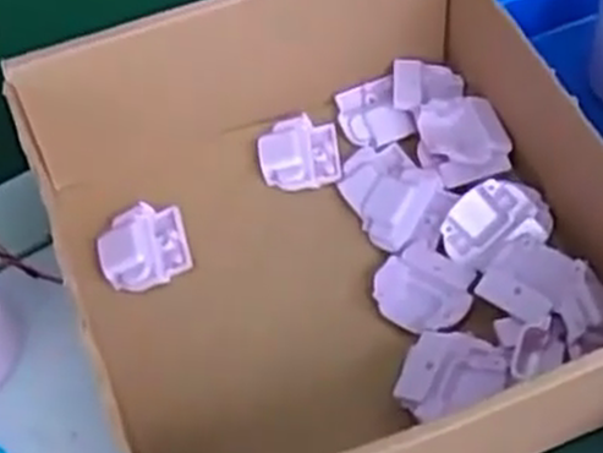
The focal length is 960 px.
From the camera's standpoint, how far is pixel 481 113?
420 mm

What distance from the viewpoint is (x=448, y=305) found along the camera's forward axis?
37.4cm

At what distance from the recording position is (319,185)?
417 mm

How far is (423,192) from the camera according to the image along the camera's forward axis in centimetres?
40.0

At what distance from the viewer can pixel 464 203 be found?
389mm

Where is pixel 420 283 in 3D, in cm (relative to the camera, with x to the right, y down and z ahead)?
(4.7, 2.3, 38.1)

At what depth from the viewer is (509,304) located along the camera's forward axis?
1.178ft

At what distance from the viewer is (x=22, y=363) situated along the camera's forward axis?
37.9 centimetres

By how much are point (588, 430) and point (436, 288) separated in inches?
3.17

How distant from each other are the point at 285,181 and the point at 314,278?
0.159 feet

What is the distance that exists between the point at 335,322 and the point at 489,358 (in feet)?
0.210

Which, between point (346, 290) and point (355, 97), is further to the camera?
point (355, 97)

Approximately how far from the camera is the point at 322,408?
0.358 meters

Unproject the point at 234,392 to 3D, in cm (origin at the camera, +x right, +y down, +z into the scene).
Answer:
(-2.5, 6.3, 36.3)

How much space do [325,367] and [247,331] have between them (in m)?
0.035

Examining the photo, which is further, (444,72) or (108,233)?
(444,72)

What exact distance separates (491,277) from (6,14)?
109.2 centimetres

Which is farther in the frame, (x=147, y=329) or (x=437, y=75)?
(x=437, y=75)

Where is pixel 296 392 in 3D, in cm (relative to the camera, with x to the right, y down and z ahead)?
(-0.2, 6.3, 36.3)

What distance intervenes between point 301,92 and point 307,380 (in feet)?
0.452

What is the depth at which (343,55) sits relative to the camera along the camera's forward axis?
43.6 centimetres
